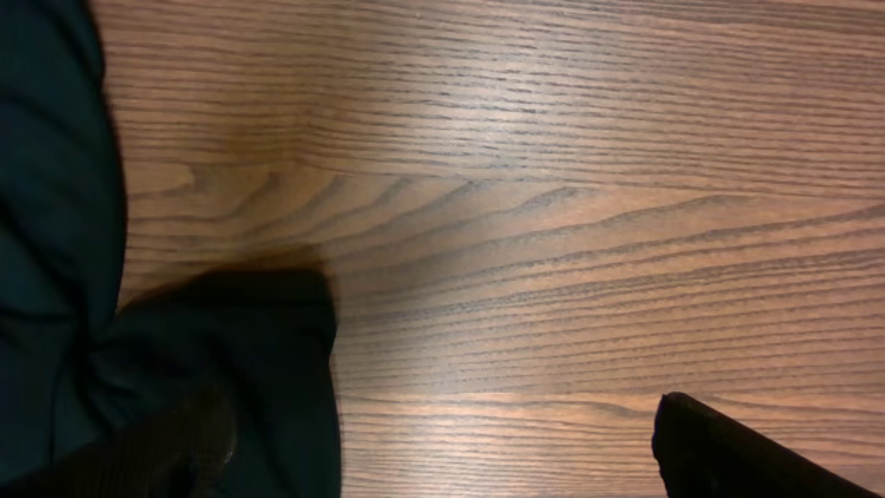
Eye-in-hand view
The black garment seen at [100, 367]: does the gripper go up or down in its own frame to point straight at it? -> The gripper should go down.
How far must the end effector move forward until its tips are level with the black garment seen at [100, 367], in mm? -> 93mm forward.
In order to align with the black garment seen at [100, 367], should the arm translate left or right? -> Easy: left.
